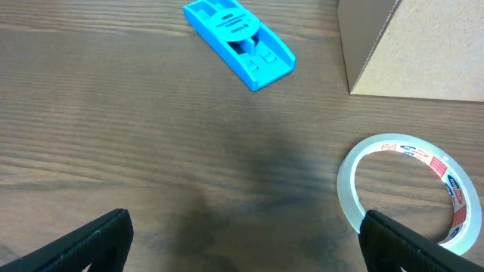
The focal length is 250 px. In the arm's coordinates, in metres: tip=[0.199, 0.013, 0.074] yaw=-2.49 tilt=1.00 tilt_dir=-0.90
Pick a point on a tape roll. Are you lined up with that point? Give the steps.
Tape roll: at (390, 142)
Spot straight below the gripper: (245, 249)
Offset right in the picture ≈ 0.116 m
Offset up in the picture ≈ 0.078 m
Picture right, in the arm's axes = (cos(yaw), sin(yaw)) = (cos(-2.49), sin(-2.49)) = (-0.795, -0.606)
Picture up, in the arm's axes = (-sin(yaw), cos(yaw)) = (0.606, -0.795)
Move = offset right × picture right + offset up × picture up = 0.116 × (-0.795, -0.606) + 0.078 × (0.606, -0.795) = (-0.045, -0.132) m
New position = tip + move = (0.199, 0.013) + (-0.045, -0.132) = (0.154, -0.119) m
Length of the move = √((-0.045)² + (-0.132)²) = 0.139 m
Lined up (within 0.02 m)? 0.139 ≥ 0.02, so no
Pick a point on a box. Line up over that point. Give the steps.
Box: at (412, 40)
Spot straight below the gripper: (245, 249)
Offset right in the picture ≈ 0.119 m
Offset up in the picture ≈ 0.128 m
Picture right, in the arm's axes = (cos(yaw), sin(yaw)) = (cos(-2.49), sin(-2.49)) = (-0.795, -0.606)
Picture up, in the arm's axes = (-sin(yaw), cos(yaw)) = (0.606, -0.795)
Move = offset right × picture right + offset up × picture up = 0.119 × (-0.795, -0.606) + 0.128 × (0.606, -0.795) = (-0.017, -0.174) m
New position = tip + move = (0.199, 0.013) + (-0.017, -0.174) = (0.182, -0.161) m
Length of the move = √((-0.017)² + (-0.174)²) = 0.175 m
Lined up before moving (within 0.02 m)? 0.175 ≥ 0.02, so no
